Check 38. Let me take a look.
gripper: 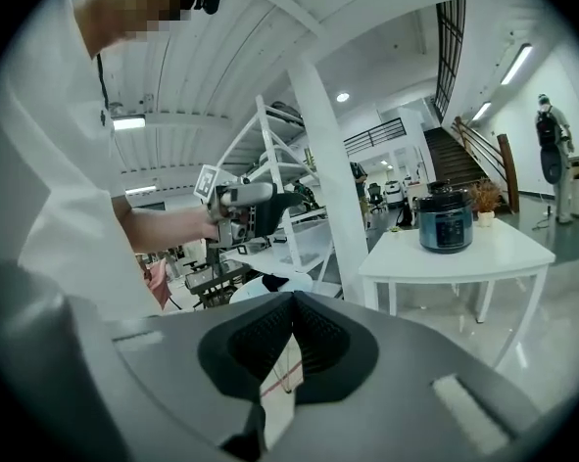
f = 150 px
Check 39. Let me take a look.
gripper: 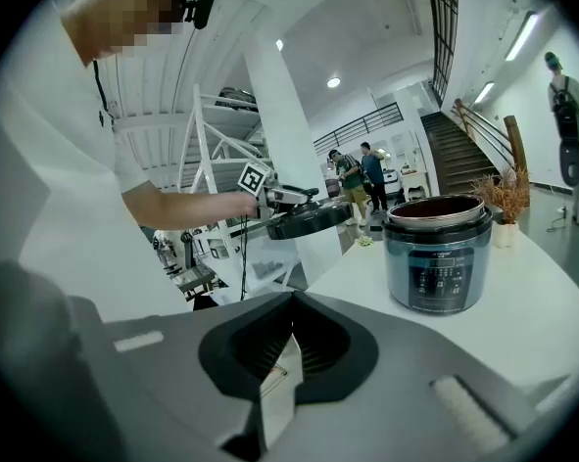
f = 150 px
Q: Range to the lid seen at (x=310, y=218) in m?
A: About 0.30 metres from the camera.
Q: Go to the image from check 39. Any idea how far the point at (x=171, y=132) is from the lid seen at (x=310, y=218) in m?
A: They're about 3.23 metres apart.
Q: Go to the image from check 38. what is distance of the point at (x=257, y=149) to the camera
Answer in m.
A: It's about 1.51 metres away.
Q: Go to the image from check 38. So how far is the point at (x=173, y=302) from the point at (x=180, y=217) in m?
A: Around 2.68 metres, point to point.
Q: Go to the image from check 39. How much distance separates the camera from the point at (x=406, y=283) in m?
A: Maybe 0.24 metres.
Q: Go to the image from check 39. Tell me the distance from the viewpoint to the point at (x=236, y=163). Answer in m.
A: 0.92 metres or so.
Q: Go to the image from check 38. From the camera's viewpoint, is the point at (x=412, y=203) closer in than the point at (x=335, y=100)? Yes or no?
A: Yes
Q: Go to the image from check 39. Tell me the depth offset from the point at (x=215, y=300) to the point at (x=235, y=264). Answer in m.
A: Around 0.13 metres deeper.
